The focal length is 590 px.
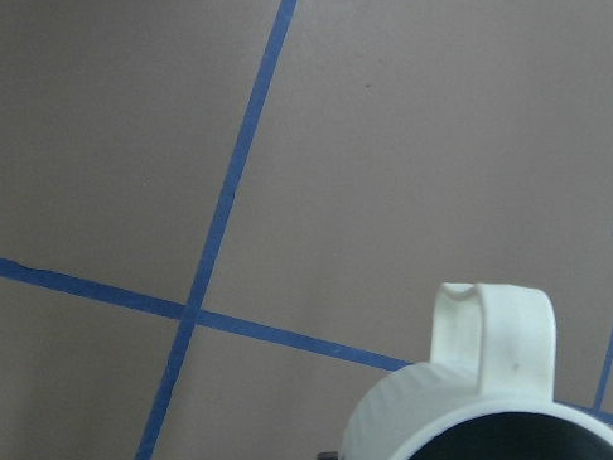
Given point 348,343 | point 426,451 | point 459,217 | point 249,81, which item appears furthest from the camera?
point 459,217

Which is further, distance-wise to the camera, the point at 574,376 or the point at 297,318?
the point at 574,376

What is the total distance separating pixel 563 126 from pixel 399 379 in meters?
0.389

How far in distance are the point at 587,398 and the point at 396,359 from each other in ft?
0.712

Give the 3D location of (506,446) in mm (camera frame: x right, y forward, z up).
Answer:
(68, 197, -73)

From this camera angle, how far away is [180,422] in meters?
0.371

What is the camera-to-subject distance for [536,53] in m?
0.480

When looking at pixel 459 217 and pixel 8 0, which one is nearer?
pixel 8 0

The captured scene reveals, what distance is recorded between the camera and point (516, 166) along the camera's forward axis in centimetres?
47.7

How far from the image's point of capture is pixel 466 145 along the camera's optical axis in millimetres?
454

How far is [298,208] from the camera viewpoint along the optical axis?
0.397 meters

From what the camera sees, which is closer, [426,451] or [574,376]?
[426,451]

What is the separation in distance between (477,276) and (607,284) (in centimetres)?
15.6

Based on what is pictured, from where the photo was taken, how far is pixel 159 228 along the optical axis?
1.179ft

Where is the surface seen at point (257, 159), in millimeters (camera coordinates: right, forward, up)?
(-31, 383, 46)

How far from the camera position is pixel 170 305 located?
36.5 cm

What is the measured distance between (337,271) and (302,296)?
0.031 m

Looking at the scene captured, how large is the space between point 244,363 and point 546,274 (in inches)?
10.85

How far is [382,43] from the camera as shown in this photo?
0.417 metres

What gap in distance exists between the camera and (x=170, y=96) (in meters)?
0.358

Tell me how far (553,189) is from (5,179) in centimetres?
41.2

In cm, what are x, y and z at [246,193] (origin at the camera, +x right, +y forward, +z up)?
(-3.9, 38.1, 2.4)

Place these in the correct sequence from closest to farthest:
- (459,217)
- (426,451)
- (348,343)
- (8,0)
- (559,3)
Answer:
(426,451) → (8,0) → (348,343) → (459,217) → (559,3)
